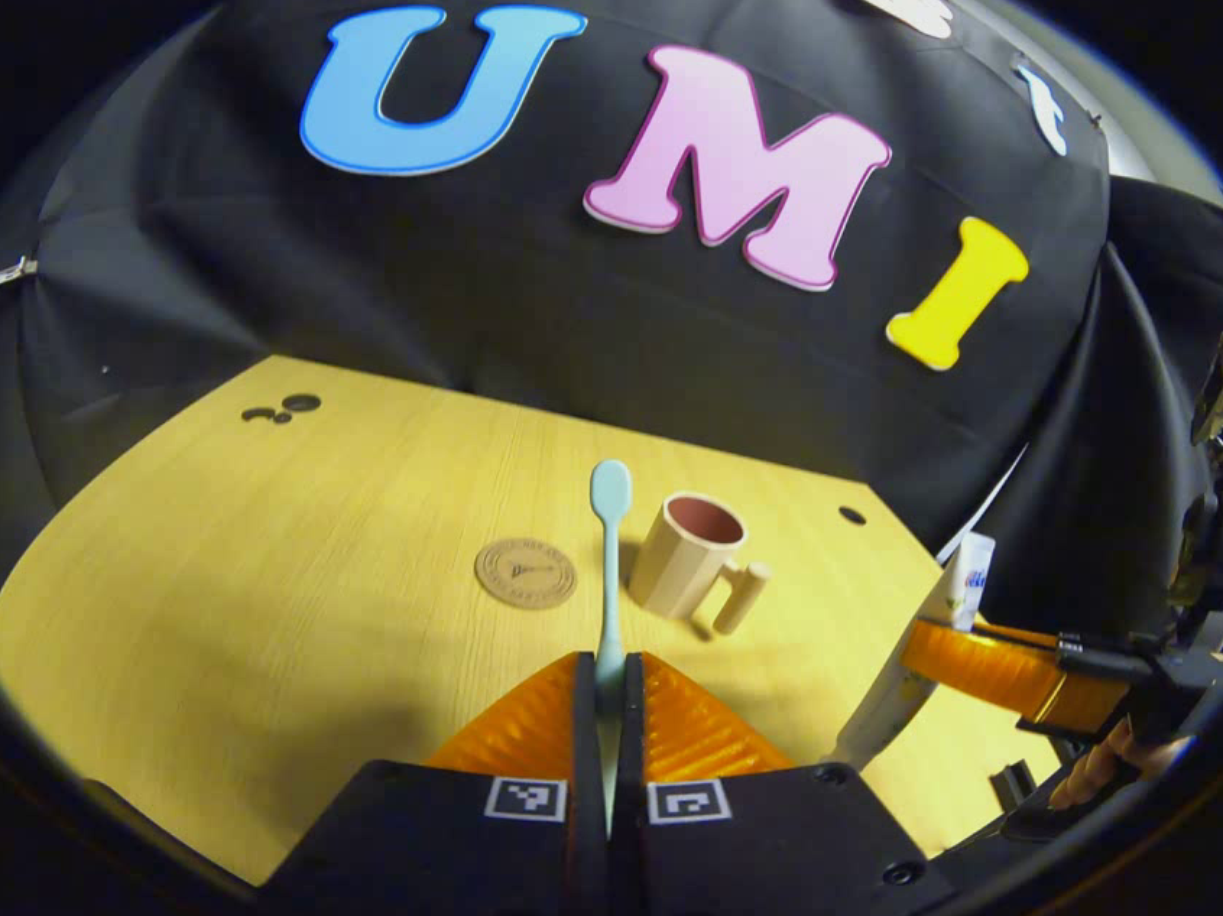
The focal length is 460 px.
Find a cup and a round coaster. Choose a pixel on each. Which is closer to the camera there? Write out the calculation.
Cup: at (687, 551), depth: about 34.7 cm
Round coaster: at (525, 572), depth: about 39.1 cm
Compare the depths: 34.7 < 39.1
Answer: cup
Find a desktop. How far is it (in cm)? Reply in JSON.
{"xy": [269, 577], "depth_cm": 28.2}
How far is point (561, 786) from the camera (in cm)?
6.3
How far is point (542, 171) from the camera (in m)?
0.443
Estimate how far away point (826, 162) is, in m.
0.440
